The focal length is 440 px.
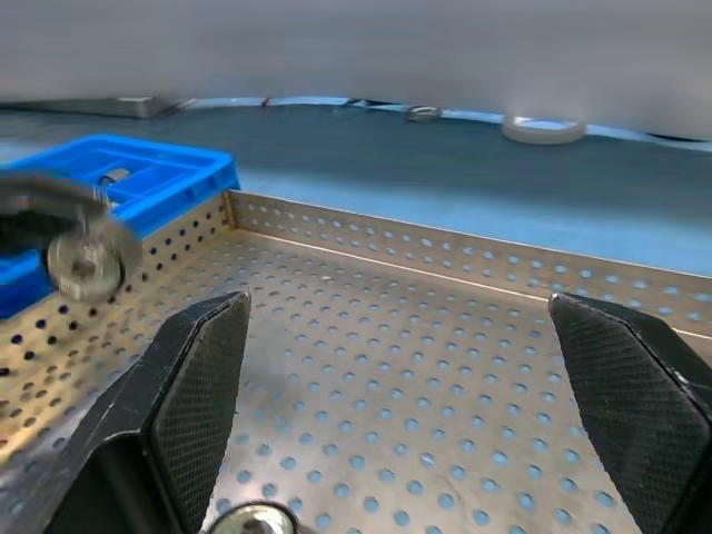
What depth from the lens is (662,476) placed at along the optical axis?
6.5cm

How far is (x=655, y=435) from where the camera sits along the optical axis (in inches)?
2.63

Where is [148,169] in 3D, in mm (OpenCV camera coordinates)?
(-201, -101, 437)

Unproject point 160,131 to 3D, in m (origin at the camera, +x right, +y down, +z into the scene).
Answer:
(-0.293, -0.217, 0.680)

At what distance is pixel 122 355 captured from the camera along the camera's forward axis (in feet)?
0.913

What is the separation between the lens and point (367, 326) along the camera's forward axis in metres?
0.281

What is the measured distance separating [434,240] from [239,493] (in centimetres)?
19.4

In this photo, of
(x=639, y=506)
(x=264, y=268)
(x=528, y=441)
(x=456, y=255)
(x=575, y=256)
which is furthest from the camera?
(x=264, y=268)

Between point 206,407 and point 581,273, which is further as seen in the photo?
point 581,273

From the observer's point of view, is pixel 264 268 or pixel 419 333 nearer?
pixel 419 333

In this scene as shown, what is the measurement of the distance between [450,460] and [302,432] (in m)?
0.074

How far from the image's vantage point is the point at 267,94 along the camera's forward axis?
714 mm

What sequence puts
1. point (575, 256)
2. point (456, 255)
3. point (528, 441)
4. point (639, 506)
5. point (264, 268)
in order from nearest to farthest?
1. point (639, 506)
2. point (528, 441)
3. point (575, 256)
4. point (456, 255)
5. point (264, 268)

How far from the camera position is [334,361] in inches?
10.27

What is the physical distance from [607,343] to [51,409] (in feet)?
0.920

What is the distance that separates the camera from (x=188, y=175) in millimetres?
412

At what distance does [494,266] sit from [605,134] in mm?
318

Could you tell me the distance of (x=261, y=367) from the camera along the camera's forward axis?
10.30 inches

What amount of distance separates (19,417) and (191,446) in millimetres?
244

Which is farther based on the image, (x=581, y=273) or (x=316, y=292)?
(x=316, y=292)

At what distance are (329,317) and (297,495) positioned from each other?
0.118m

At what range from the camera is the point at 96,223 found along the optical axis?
0.186 m

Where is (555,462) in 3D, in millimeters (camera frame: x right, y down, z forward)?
(95, 88, 199)
